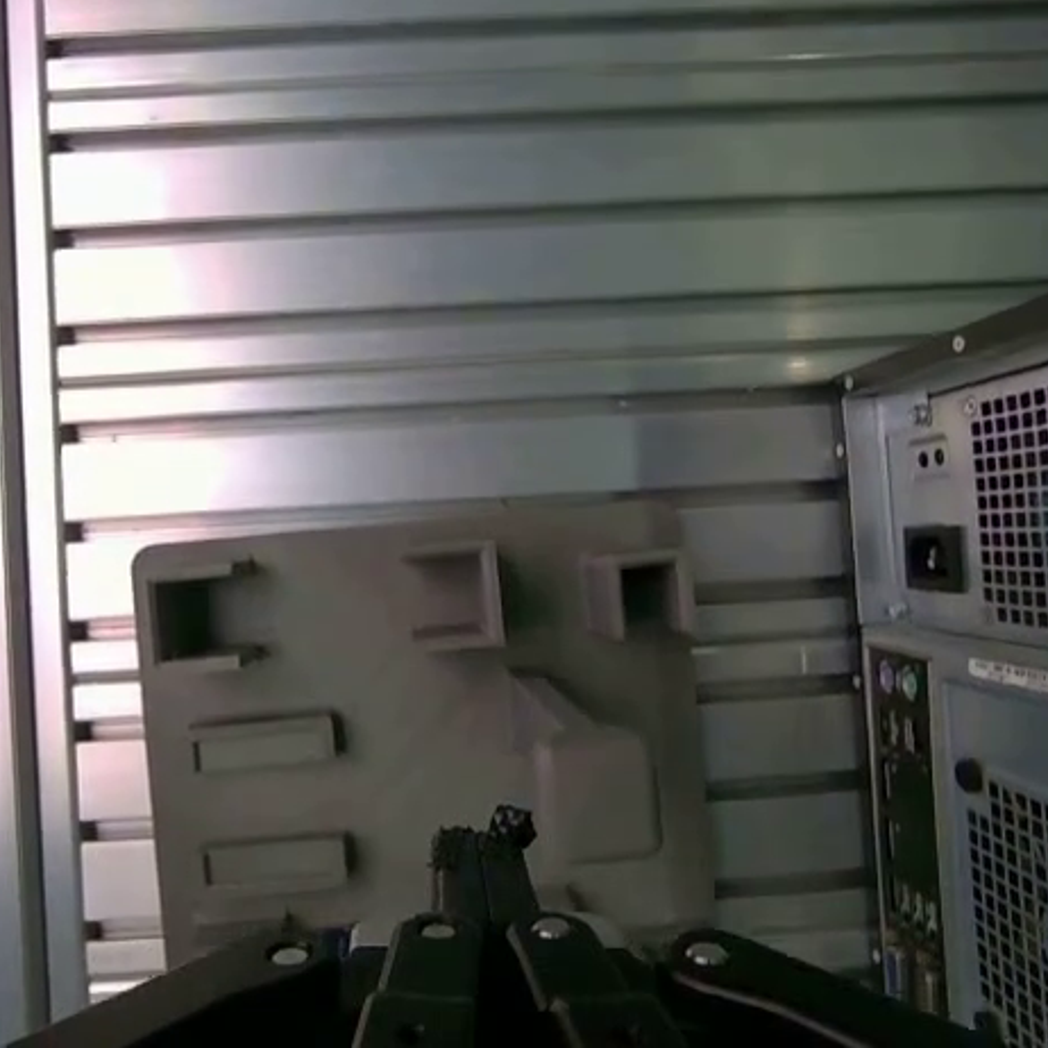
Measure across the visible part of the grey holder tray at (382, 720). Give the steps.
Actual size ≈ 21.6 cm
Opposite edges: (150, 755), (697, 710)
Size in the image = sqrt((697 - 150)^2 + (755 - 710)^2) = 549 px
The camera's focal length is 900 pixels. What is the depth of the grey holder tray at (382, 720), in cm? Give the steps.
Depth = focal length * actual size / size in the image = 900 * 21.6 / 549 = 35.4 cm
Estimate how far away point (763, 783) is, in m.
0.365
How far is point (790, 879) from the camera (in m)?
0.362
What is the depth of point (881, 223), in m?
0.369
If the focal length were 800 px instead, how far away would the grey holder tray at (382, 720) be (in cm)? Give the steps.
Depth = focal length * actual size / size in the image = 800 * 21.6 / 549 = 31.5 cm
